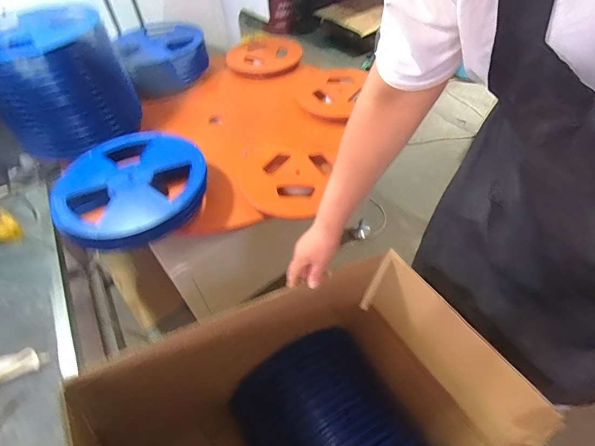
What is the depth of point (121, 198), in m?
0.716
